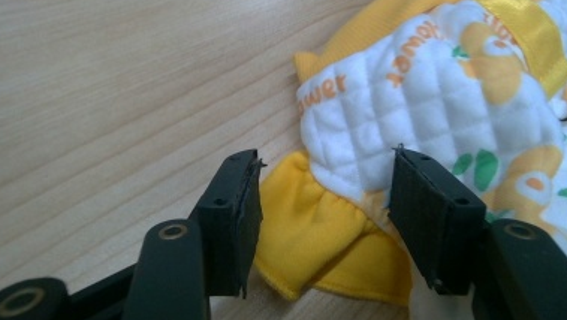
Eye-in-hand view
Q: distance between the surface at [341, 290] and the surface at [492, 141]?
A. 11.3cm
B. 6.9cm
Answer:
B.
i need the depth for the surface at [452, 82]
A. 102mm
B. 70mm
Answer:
A.
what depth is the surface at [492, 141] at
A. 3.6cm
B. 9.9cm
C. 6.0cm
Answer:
B.
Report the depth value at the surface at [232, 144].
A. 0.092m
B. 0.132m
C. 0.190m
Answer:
B.
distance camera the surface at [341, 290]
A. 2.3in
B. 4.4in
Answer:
B.
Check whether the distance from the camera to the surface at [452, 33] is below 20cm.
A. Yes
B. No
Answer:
A.
